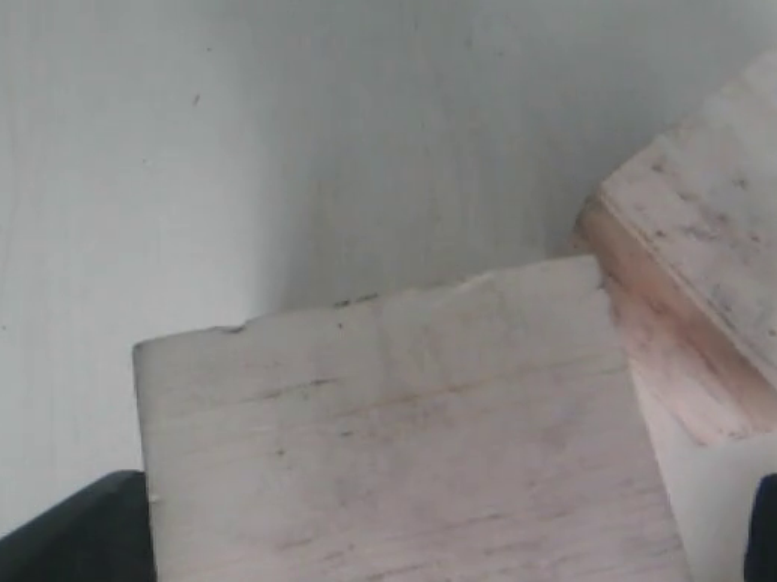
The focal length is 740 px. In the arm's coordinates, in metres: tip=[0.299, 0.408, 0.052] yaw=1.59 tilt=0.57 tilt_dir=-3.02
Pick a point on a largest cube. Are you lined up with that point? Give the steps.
Largest cube: at (412, 501)
Going straight down, the gripper lands at: (449, 517)
Gap right in the picture ≈ -0.005 m
Gap up in the picture ≈ 0.003 m
Picture right, in the arm's axes = (cos(yaw), sin(yaw)) = (cos(1.59), sin(1.59)) = (-0.019, 1.000)
Picture up, in the arm's axes = (-sin(yaw), cos(yaw)) = (-1.000, -0.019)
Move = gap right · picture right + gap up · picture up = -0.005 · (-0.019, 1.000) + 0.003 · (-1.000, -0.019) = (-0.003, -0.005) m
New position = tip + move = (0.299, 0.408) + (-0.003, -0.005) = (0.296, 0.403) m
Distance to move = √((-0.003)² + (-0.005)²) = 0.006 m
Lined up (within 0.02 m)? 0.006 < 0.02, so yes
